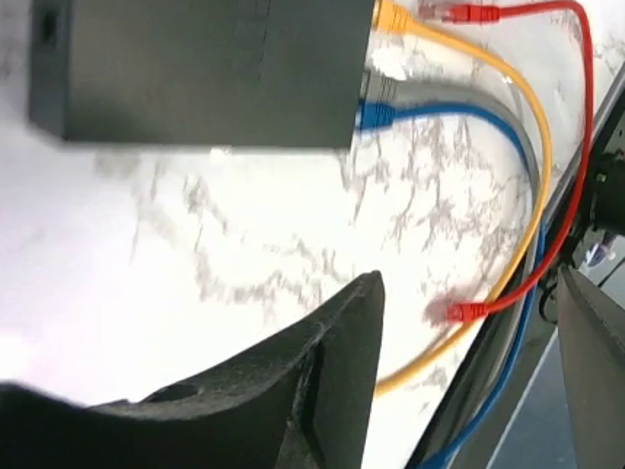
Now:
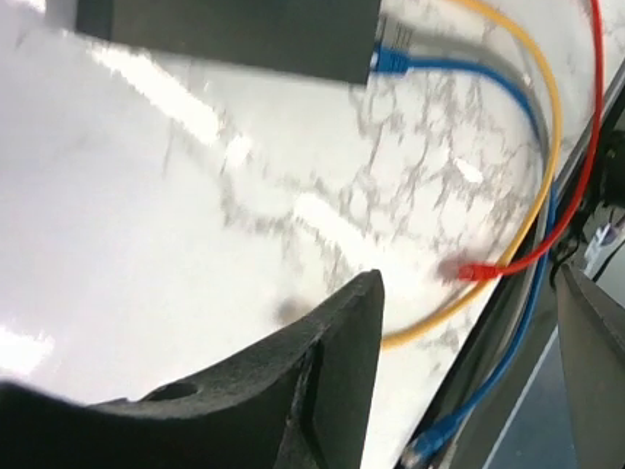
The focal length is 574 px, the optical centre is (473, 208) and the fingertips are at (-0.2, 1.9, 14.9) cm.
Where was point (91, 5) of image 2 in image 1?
[43, 92]
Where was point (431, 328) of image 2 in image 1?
[420, 370]
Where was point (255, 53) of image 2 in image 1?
[228, 131]
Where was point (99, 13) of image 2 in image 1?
[54, 103]
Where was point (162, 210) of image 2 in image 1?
[131, 294]
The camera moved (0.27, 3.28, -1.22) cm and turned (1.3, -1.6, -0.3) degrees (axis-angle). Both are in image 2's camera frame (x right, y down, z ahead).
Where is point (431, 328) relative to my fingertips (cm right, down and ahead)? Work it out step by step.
In image 1: (420, 370)
Lens distortion: small
Corrected for the turn = (420, 370) rotated by (-1.3, 1.6, 0.3) degrees = (435, 384)
Disparity in y = 384 - 328 = 56 px
Pixels from centre = 384 - 208 = 176 px
Depth = (focal length * move down - pixels from centre * move ahead) / disparity = (574 * 3.28 - 176 * (-1.22)) / 56 = (1882.72 - (-214.72)) / 56 = 2097.44 / 56 = 37.5 cm
Right of the camera = (x - centre x) * depth / focal length = (431 - 473) * 37.5 / 574 = -2.7 cm
Down from the camera = (y - centre y) * depth / focal length = (328 - 208) * 37.5 / 574 = 7.8 cm
From the fingertips = (right, down, depth) - fingertips = (-2.7, 7.8, 37.5) - (-0.2, 1.9, 14.9) = (-2.5, 5.9, 22.6) cm
Between the fingers? no
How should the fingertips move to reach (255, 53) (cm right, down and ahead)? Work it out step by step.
In image 1: (228, 131)
Lens distortion: small
Corrected for the turn = (228, 131) rotated by (-1.3, 1.6, 0.3) degrees = (248, 144)
Disparity in y = 144 - 53 = 91 px
Pixels from centre = 144 - 208 = -64 px
Depth = (focal length * move down - pixels from centre * move ahead) / disparity = (574 * 3.28 - (-64) * (-1.22)) / 91 = (1882.72 - 78.08) / 91 = 1804.64 / 91 = 19.8 cm
Right of the camera = (x - centre x) * depth / focal length = (255 - 473) * 19.8 / 574 = -7.5 cm
Down from the camera = (y - centre y) * depth / focal length = (53 - 208) * 19.8 / 574 = -5.3 cm
From the fingertips = (right, down, depth) - fingertips = (-7.5, -5.3, 19.8) - (-0.2, 1.9, 14.9) = (-7.3, -7.2, 4.9) cm
Between the fingers? no
